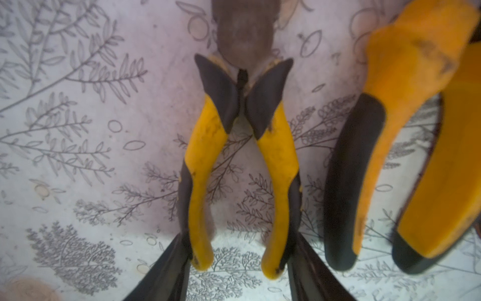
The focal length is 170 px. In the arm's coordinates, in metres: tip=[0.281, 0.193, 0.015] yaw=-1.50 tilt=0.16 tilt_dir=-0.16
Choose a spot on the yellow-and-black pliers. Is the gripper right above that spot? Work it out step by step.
Yellow-and-black pliers: pixel (416, 49)
Going straight down, the gripper lands at: (237, 236)
Offset right in the picture ≈ 0.047 m
Offset up in the picture ≈ 0.087 m
Picture right, in the arm's axes = (cos(yaw), sin(yaw)) = (cos(-1.50), sin(-1.50)) = (0.071, -0.997)
Picture up, in the arm's axes = (-sin(yaw), cos(yaw)) = (0.997, 0.071)
Move = offset right × picture right + offset up × picture up = 0.047 × (0.071, -0.997) + 0.087 × (0.997, 0.071) = (0.090, -0.041) m
Target = tip + move = (0.281, 0.193) + (0.090, -0.041) = (0.371, 0.152) m
Length of the move = √(0.090² + (-0.041)²) = 0.099 m
Lined up (within 0.02 m)? 0.099 ≥ 0.02, so no
